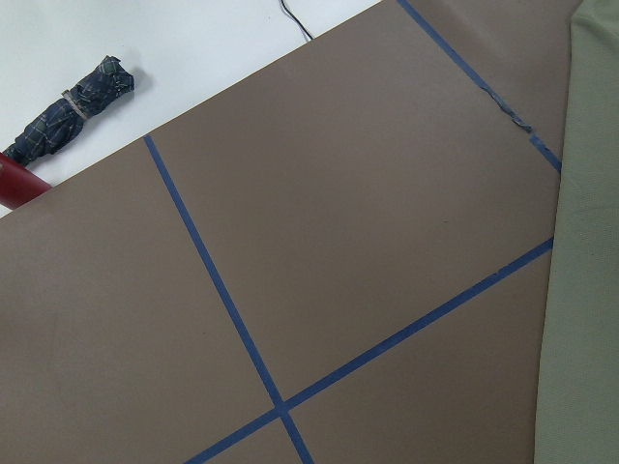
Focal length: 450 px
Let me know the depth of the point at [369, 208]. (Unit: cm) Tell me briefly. It's roughly 52.9cm from the lens.
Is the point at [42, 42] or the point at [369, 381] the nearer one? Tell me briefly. It looks like the point at [369, 381] is nearer.
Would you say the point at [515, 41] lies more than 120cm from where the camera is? No
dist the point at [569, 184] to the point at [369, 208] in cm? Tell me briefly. That's roughly 22.2cm.
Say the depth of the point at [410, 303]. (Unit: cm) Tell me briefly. It's 48.4cm away.
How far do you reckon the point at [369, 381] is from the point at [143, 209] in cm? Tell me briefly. I get 34.8cm.
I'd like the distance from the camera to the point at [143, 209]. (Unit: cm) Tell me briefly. Somewhere near 57.5cm.
